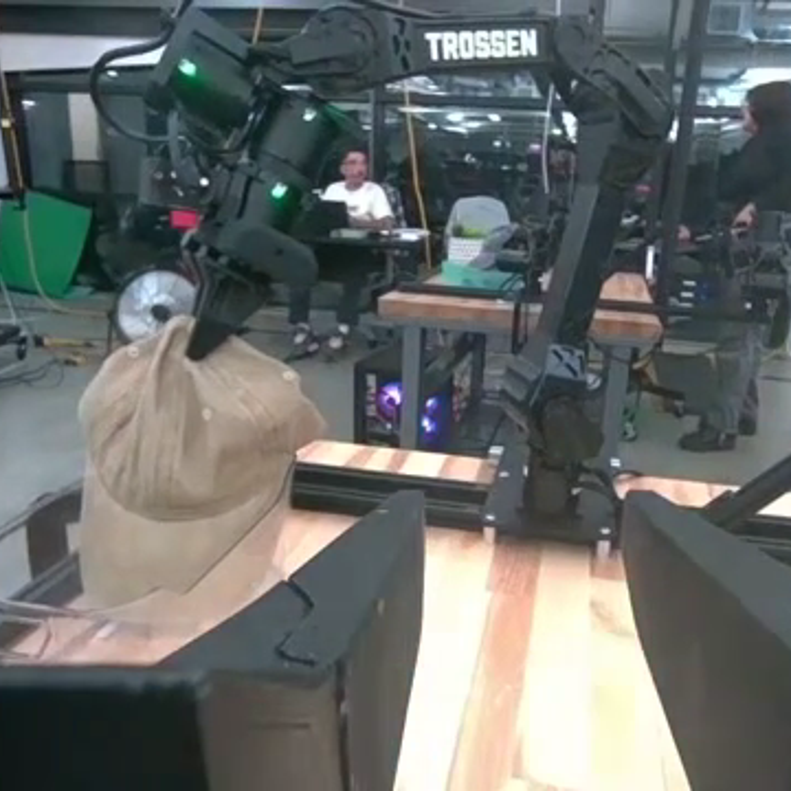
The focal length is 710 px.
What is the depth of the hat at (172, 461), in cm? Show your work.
Real size: about 13.4 cm
Opposite edges: (88, 461), (293, 461)
Size in pixels = 293 - 88 = 205 px
Distance = focal length * real size / size in pixels = 710 * 13.4 / 205 = 46.4 cm
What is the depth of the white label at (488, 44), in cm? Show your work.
Real size: about 8.4 cm
Opposite edges: (430, 47), (537, 43)
Size in pixels = sqrt((537 - 430)^2 + (47 - 43)^2) = 107 px
Distance = focal length * real size / size in pixels = 710 * 8.4 / 107 = 55.7 cm
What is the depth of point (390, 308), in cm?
195.8
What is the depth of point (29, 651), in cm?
48.9
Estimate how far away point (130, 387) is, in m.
0.476
